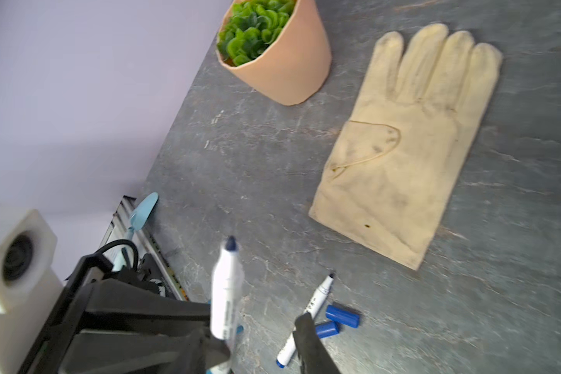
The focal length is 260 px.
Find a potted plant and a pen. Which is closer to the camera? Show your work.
Potted plant: pixel (272, 46), depth ≈ 29.3 cm
Pen: pixel (228, 275), depth ≈ 11.0 cm
Comparison: 11.0 < 29.3
Answer: pen
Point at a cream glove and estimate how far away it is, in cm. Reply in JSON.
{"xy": [393, 166], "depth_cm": 29.4}
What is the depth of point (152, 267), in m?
0.54
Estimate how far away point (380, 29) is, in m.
0.35
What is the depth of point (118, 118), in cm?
60.9
